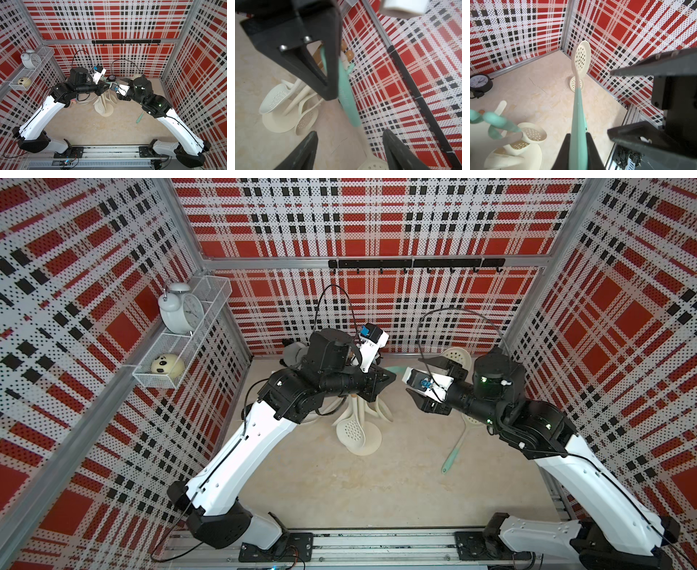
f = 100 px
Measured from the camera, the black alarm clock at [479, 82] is 42.0 centimeters away.
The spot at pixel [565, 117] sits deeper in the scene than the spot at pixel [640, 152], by 41.3 centimeters.
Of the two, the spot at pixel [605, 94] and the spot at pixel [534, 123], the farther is the spot at pixel [605, 94].
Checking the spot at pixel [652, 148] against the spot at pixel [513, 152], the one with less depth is the spot at pixel [652, 148].
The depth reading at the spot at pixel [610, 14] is 55.4 centimeters.
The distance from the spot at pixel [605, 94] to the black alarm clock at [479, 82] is 72.7 centimeters.
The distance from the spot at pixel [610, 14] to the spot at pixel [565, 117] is 59.9 centimeters.
